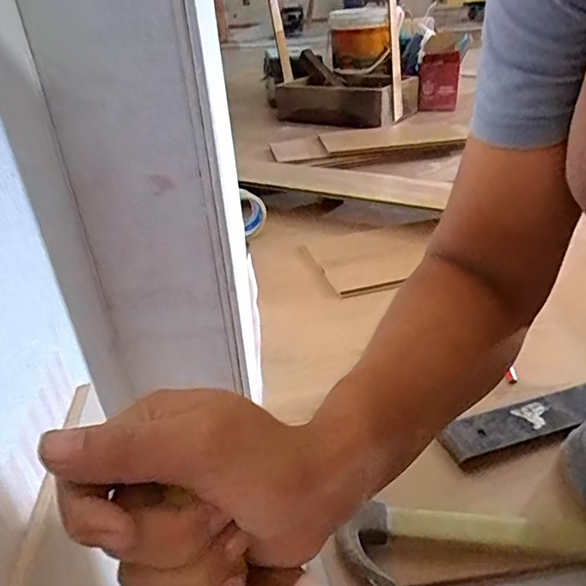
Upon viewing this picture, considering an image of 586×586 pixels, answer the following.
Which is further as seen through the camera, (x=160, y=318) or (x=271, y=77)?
(x=271, y=77)

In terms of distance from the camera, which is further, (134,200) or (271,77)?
(271,77)

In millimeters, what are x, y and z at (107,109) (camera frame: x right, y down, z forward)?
(-118, -117, 324)

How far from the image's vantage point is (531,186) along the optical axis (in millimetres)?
349

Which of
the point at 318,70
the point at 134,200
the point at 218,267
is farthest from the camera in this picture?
the point at 318,70

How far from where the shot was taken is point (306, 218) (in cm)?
104.3

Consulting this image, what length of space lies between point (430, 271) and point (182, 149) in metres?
0.197

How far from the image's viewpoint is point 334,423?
249 mm

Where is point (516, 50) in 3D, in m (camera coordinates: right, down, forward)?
(0.123, -0.134, 0.281)

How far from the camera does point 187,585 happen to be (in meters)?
0.207

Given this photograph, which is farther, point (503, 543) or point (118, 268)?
point (503, 543)

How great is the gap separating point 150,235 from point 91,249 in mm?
44

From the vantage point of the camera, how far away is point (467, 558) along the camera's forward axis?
433 millimetres

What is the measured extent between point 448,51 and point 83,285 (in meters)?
1.571

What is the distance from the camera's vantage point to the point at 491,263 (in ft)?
1.214

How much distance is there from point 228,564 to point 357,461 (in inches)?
2.87

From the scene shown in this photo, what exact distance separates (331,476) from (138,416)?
0.295ft

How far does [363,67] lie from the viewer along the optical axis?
65.69 inches

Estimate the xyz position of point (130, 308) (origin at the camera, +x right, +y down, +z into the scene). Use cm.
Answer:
(-12.6, 1.2, 39.5)

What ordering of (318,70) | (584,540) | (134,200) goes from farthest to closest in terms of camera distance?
1. (318,70)
2. (584,540)
3. (134,200)

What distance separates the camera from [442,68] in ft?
5.304

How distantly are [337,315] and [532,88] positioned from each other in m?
0.498

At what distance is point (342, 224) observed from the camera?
1.017 meters
